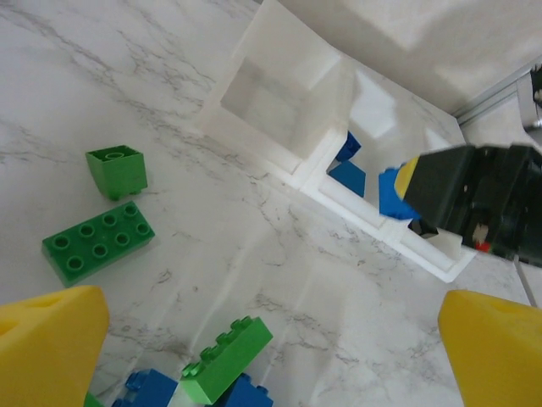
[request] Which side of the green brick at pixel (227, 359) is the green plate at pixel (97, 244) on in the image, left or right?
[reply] Left
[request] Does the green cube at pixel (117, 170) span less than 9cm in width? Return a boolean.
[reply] True
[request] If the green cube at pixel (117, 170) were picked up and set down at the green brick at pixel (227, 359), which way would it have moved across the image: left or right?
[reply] Right
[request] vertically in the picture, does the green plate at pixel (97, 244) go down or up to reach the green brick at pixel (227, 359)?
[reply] Down
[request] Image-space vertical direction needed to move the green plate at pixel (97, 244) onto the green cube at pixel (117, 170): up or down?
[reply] Up
